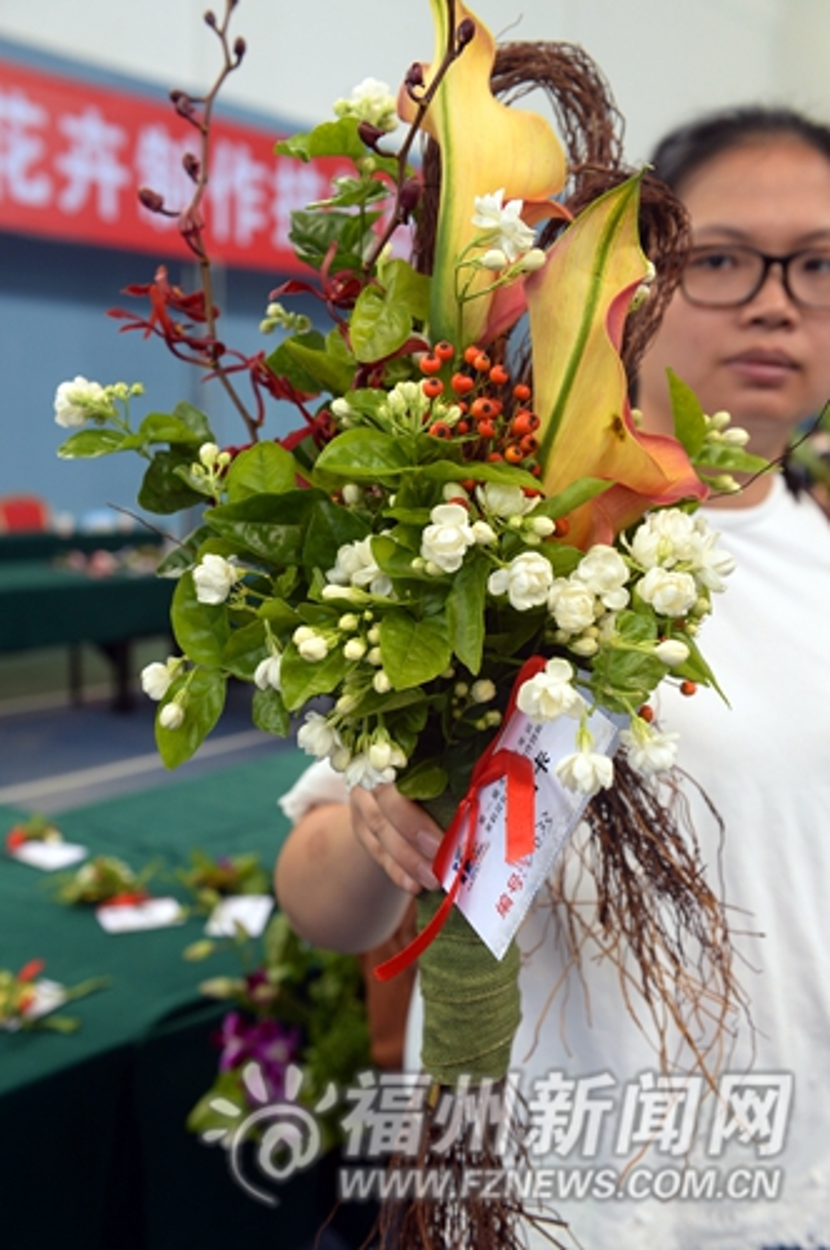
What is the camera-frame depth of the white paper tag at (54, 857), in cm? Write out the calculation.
Edges: (11, 852), (88, 852)
True size across the view ≈ 11.7 cm
Size in the image = 88 − 11 = 77 px
Focal length ≈ 1060 px
Distance = focal length × true size ÷ size in the image = 1060 × 11.7 ÷ 77 = 161.1 cm
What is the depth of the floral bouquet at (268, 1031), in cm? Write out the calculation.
Edges: (275, 914), (326, 1149)
True size across the view ≈ 29.3 cm
Size in the image = √((326 − 275)² + (1149 − 914)²) = 240 px
Distance = focal length × true size ÷ size in the image = 1060 × 29.3 ÷ 240 = 129.4 cm
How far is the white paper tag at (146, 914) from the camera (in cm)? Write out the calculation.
Edges: (97, 919), (186, 910)
True size across the view ≈ 12.2 cm
Size in the image = √((186 − 97)² + (919 − 910)²) = 89 px
Distance = focal length × true size ÷ size in the image = 1060 × 12.2 ÷ 89 = 145.3 cm
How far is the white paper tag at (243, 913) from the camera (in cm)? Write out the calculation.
Edges: (209, 916), (270, 916)
True size across the view ≈ 8.4 cm
Size in the image = 270 − 209 = 61 px
Distance = focal length × true size ÷ size in the image = 1060 × 8.4 ÷ 61 = 146.0 cm
